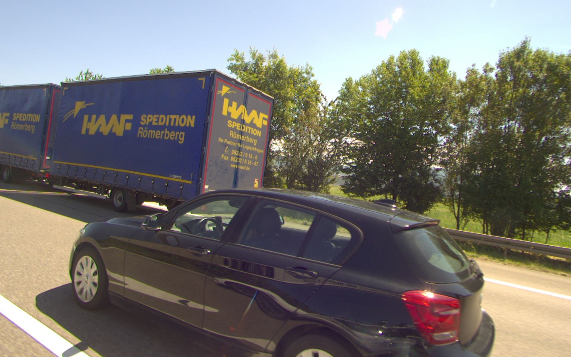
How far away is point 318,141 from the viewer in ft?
66.1

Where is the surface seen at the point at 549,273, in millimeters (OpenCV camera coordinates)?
(7479, 2591, 9405)

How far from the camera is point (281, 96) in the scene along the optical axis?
985 cm

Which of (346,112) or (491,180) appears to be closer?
(491,180)

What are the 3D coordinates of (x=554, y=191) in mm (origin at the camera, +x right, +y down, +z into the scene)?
(12563, 603, 15563)

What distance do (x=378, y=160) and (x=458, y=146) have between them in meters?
3.99

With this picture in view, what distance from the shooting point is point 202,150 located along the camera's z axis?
875 centimetres

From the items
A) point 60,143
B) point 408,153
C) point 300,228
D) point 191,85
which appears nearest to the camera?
point 300,228

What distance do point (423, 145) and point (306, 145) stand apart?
683 cm

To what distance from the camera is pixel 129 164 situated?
411 inches

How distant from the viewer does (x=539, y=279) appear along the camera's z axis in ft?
26.8

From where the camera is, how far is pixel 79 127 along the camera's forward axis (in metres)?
12.1

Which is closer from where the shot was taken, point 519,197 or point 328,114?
point 519,197

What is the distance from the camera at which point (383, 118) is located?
1805 cm

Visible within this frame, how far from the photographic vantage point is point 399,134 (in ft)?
56.2

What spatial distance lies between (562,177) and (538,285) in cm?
794

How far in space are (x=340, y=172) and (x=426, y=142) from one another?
5.01 meters

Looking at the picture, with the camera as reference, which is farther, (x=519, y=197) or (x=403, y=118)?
(x=403, y=118)

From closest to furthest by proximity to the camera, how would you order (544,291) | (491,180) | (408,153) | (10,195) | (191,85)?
(544,291), (191,85), (10,195), (491,180), (408,153)

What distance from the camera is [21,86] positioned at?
1490 centimetres

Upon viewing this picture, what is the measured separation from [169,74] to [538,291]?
10.3m

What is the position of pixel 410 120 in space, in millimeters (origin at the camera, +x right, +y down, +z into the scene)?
(6410, -2856, 17520)

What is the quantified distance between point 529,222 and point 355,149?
8796mm
